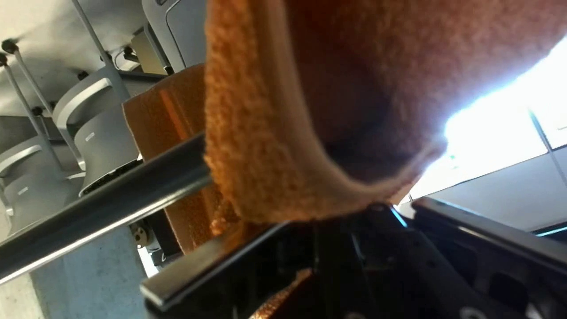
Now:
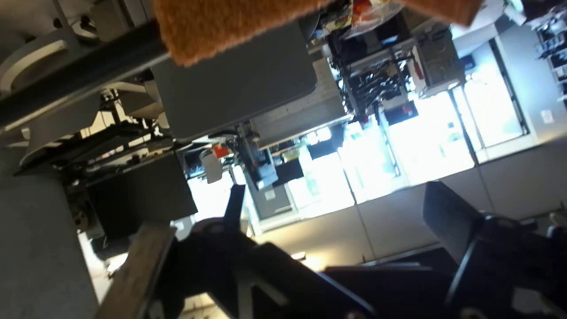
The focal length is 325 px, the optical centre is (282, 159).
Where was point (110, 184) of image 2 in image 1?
hidden
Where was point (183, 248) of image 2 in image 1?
on the gripper
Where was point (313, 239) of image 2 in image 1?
hidden
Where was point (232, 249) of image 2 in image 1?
on the gripper
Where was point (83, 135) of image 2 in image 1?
hidden
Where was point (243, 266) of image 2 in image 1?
on the gripper
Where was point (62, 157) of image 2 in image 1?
hidden
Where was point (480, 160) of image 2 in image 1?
[551, 145]
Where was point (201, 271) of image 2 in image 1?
on the gripper
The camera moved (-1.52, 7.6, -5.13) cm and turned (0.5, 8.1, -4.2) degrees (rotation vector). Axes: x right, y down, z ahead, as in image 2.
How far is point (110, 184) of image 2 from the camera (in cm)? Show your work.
Same point in image 1: hidden, so can't triangulate
Estimated depth: about 209.1 cm
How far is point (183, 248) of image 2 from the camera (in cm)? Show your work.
Same point in image 1: it moves with the camera, so can't triangulate
Estimated depth: about 10.9 cm
